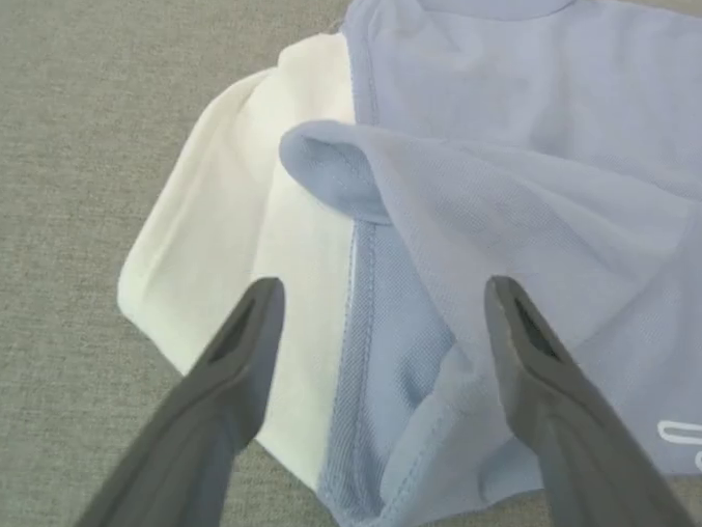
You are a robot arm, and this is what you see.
Of the surface at 261,239 and the surface at 424,88, the one nearer the lens is the surface at 261,239.
The camera is separated from the surface at 249,55 by twenty-five centimetres.
Between the surface at 327,443 and the surface at 351,56, the one that lies farther from the camera is the surface at 351,56.
The depth at the surface at 573,87 is twenty-five centimetres.
A straight line from the surface at 105,68 to the surface at 424,88 would be fifteen centimetres long.
